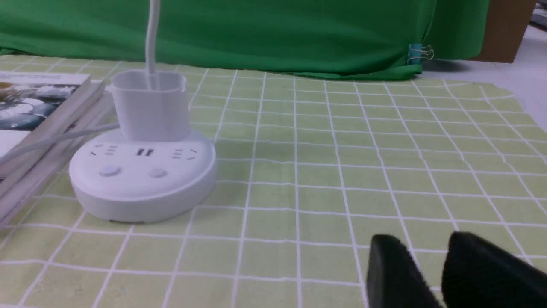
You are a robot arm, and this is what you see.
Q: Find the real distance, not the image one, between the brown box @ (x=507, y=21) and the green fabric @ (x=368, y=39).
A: 28.9 centimeters.
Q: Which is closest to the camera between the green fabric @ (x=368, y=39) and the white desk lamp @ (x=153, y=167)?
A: The white desk lamp.
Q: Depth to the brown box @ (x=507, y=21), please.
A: 70.0 centimeters.
